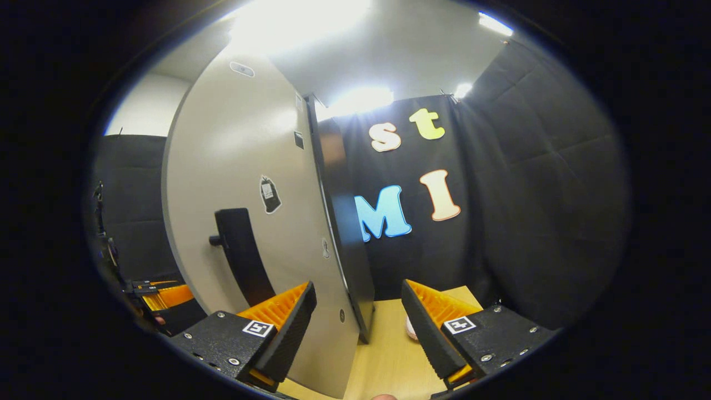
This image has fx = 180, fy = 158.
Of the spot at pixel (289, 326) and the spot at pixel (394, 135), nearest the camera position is the spot at pixel (289, 326).
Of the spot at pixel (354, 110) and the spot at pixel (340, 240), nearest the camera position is the spot at pixel (340, 240).
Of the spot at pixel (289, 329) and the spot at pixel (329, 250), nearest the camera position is the spot at pixel (289, 329).
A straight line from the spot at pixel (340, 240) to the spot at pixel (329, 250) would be 4 cm long.
